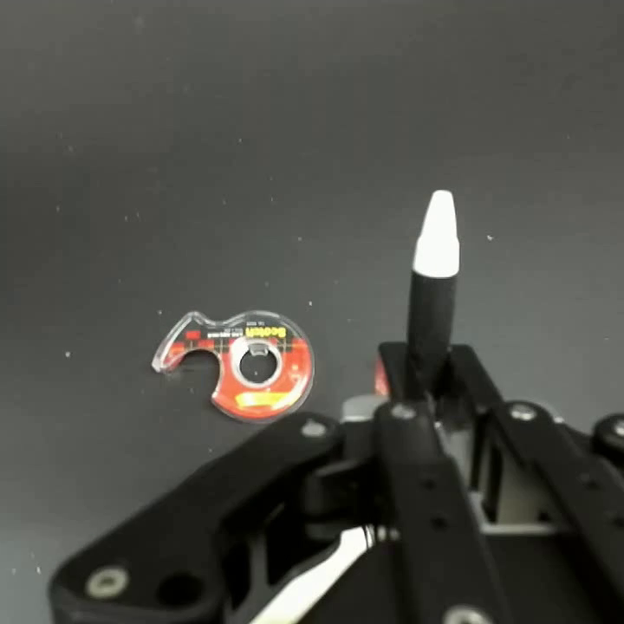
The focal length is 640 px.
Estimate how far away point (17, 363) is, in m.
0.377
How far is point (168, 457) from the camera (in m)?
0.364
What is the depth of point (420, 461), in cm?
10.5
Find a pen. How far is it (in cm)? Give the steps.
Location: (437, 243)
Endpoints: (410, 289), (454, 294)
Size in pixels = √((454 − 410)² + (294 − 289)²) = 44 px
Actual size ≈ 1.0 cm
Depth = focal length × actual size ÷ size in pixels = 640 × 1.0 ÷ 44 = 14.5 cm
